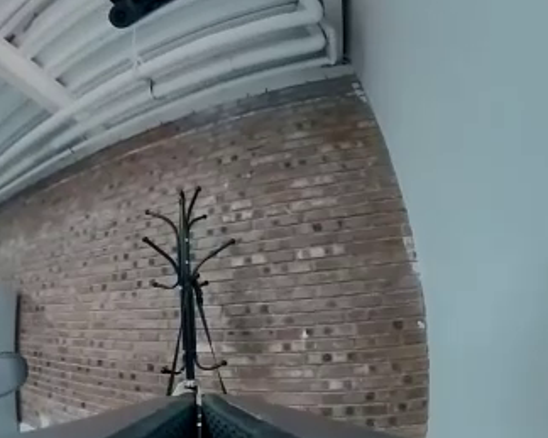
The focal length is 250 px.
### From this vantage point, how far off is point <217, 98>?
Approx. 162 cm

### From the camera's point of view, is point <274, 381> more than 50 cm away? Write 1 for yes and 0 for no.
1

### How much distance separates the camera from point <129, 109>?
Approx. 137 cm

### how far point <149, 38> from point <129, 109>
Approx. 48 cm

